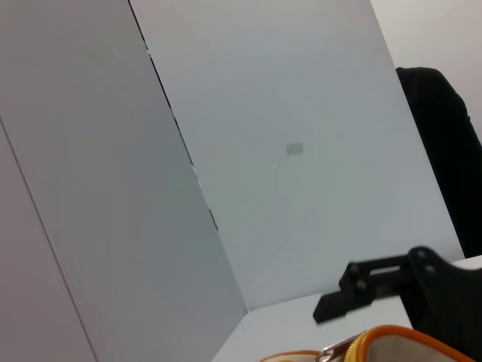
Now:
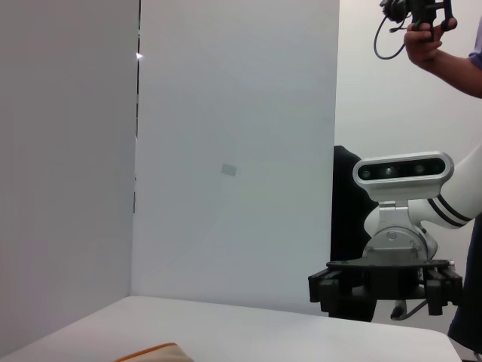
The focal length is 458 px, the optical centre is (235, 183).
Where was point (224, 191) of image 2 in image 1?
[297, 173]
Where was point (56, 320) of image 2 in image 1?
out of view
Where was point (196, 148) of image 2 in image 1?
[251, 141]
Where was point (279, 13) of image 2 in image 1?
out of view
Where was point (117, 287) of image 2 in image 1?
[232, 309]
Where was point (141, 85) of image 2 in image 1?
[170, 102]
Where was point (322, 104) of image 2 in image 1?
[365, 37]
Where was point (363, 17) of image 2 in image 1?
out of view
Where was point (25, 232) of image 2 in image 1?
[128, 299]
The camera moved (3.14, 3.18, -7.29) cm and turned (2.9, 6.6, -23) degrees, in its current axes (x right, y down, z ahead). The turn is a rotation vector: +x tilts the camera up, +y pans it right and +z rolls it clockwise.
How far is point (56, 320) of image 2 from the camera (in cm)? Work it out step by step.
Match in image 1: out of view, so can't triangulate
Depth ≈ 73.5 cm
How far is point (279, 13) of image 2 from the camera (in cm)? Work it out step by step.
Match in image 1: out of view, so can't triangulate
Depth ≈ 88.5 cm
